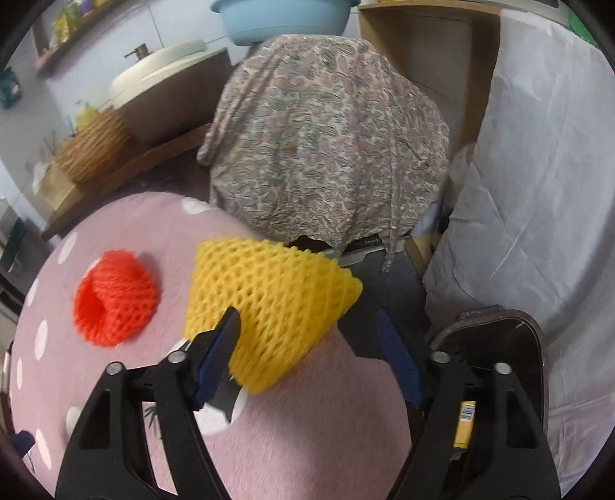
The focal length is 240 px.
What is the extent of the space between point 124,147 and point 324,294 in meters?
0.645

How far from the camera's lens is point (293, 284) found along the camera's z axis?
0.399 ft

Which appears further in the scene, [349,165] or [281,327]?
[349,165]

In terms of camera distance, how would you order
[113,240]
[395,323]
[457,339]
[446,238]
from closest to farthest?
[395,323]
[113,240]
[457,339]
[446,238]

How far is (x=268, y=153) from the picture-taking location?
44.3 cm

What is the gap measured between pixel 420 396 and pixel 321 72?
463 mm

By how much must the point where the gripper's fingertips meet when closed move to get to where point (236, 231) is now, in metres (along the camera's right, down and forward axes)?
(-0.060, -0.049, 0.055)

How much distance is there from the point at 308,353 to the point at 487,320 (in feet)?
0.903

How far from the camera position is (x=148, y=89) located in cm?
26.7

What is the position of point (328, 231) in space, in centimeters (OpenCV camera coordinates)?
(5.2, -4.2, 62.6)

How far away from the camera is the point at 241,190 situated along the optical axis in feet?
1.652

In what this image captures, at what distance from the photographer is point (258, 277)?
0.130 m

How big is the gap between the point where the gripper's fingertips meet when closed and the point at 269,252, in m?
0.041

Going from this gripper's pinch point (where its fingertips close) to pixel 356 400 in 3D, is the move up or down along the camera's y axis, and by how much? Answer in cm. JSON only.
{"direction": "down", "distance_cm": 4.2}

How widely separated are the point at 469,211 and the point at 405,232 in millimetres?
359

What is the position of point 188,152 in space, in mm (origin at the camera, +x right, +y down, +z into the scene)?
(-255, -201, 424)

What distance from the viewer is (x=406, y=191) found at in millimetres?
618

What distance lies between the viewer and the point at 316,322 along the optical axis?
114 millimetres

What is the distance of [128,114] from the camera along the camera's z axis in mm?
300

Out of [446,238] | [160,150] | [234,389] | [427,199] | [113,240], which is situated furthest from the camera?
[427,199]

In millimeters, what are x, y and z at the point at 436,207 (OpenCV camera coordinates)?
(418, -132, 690)

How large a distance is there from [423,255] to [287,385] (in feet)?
2.595

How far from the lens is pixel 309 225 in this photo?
2.073ft

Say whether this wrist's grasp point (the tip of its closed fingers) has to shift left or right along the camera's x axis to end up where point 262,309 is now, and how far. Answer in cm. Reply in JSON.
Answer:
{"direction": "left", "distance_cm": 2.6}

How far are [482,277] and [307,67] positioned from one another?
1.642 ft

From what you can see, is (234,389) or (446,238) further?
(446,238)
